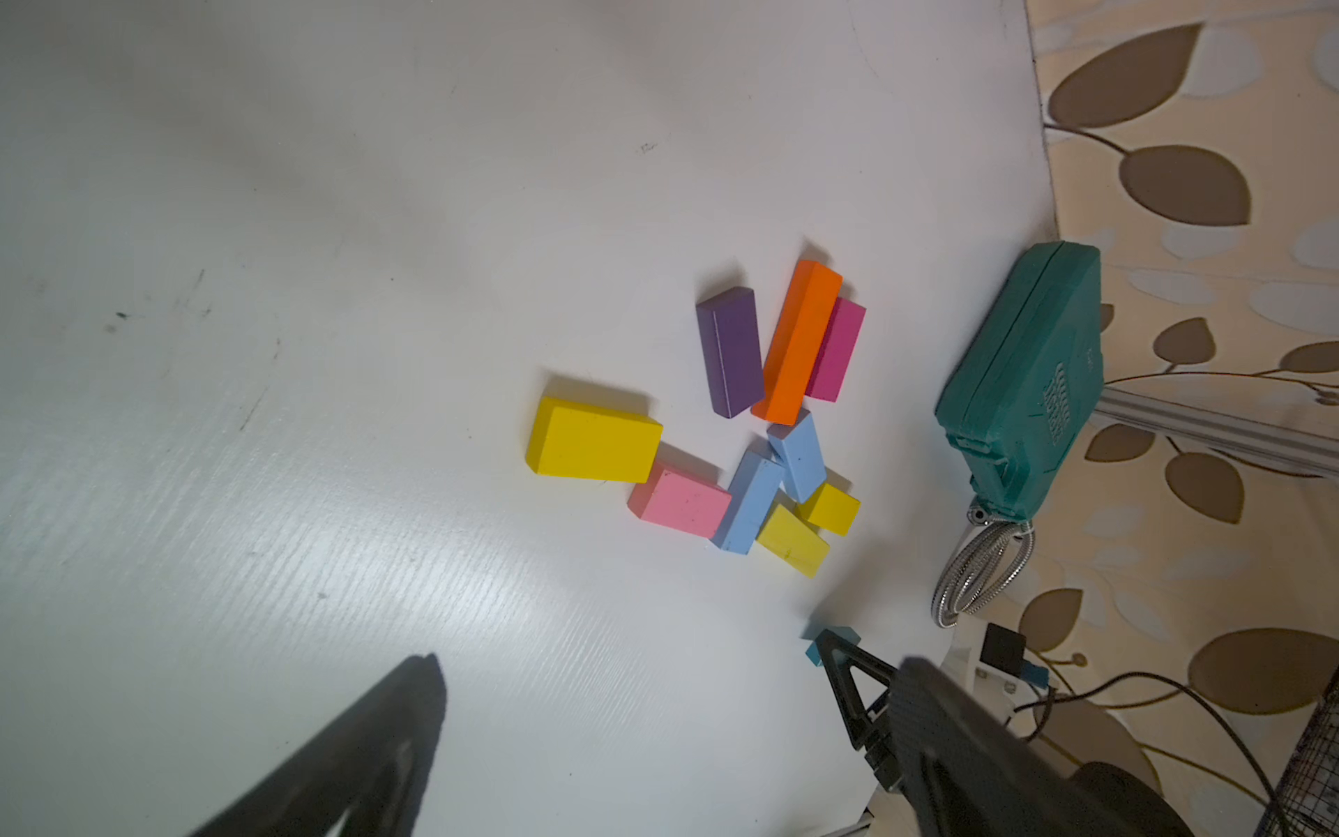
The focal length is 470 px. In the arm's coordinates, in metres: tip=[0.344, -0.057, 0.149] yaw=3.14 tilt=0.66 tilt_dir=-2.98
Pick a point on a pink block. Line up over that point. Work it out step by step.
Pink block: at (848, 315)
Where the gripper would land: (472, 449)
Gap right in the picture ≈ 0.222 m
Gap up in the picture ≈ 0.031 m
Picture right, in the arm's axes = (cos(yaw), sin(yaw)) = (cos(3.14), sin(3.14)) = (-1.000, 0.002)
Picture up, in the arm's axes = (-sin(yaw), cos(yaw)) = (-0.002, -1.000)
Move = gap right × picture right + gap up × picture up = 0.222 × (-1.000, 0.002) + 0.031 × (-0.002, -1.000) = (-0.222, -0.031) m
Target = tip + move = (0.344, -0.057) + (-0.222, -0.031) = (0.122, -0.088) m
Distance to move = √((-0.222)² + (-0.031)²) = 0.224 m
Lined up before moving (within 0.02 m)? 0.224 ≥ 0.02, so no
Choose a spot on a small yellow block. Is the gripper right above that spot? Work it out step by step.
Small yellow block: at (588, 443)
Where the gripper would land: (472, 449)
Gap right in the picture ≈ 0.044 m
Gap up in the picture ≈ -0.004 m
Picture right, in the arm's axes = (cos(yaw), sin(yaw)) = (cos(3.14), sin(3.14)) = (-1.000, 0.002)
Picture up, in the arm's axes = (-sin(yaw), cos(yaw)) = (-0.002, -1.000)
Move = gap right × picture right + gap up × picture up = 0.044 × (-1.000, 0.002) + (-0.004) × (-0.002, -1.000) = (-0.044, 0.004) m
Target = tip + move = (0.344, -0.057) + (-0.044, 0.004) = (0.300, -0.053) m
Distance to move = √((-0.044)² + 0.004²) = 0.044 m
Lined up (within 0.02 m)? 0.044 ≥ 0.02, so no
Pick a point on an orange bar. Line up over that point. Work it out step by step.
Orange bar: at (811, 298)
Where the gripper would land: (472, 449)
Gap right in the picture ≈ 0.187 m
Gap up in the picture ≈ 0.044 m
Picture right, in the arm's axes = (cos(yaw), sin(yaw)) = (cos(3.14), sin(3.14)) = (-1.000, 0.002)
Picture up, in the arm's axes = (-sin(yaw), cos(yaw)) = (-0.002, -1.000)
Move = gap right × picture right + gap up × picture up = 0.187 × (-1.000, 0.002) + 0.044 × (-0.002, -1.000) = (-0.187, -0.044) m
Target = tip + move = (0.344, -0.057) + (-0.187, -0.044) = (0.157, -0.101) m
Distance to move = √((-0.187)² + (-0.044)²) = 0.192 m
Lined up before moving (within 0.02 m)? 0.192 ≥ 0.02, so no
